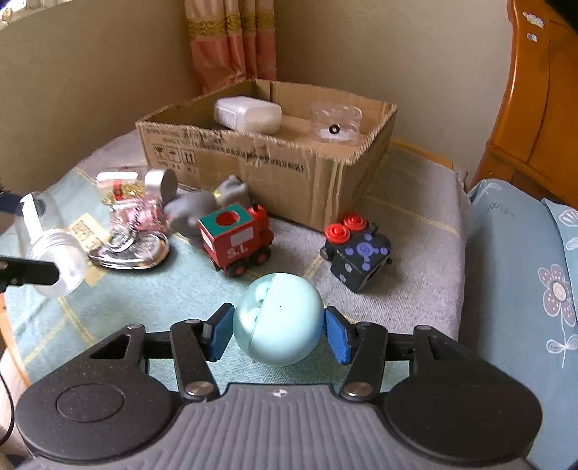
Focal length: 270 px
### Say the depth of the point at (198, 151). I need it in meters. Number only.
0.246

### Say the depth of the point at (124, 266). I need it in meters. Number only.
0.212

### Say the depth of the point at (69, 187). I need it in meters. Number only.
0.314

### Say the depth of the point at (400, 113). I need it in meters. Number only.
0.765

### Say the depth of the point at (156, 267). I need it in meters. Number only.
0.221

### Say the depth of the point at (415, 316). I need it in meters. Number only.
0.189

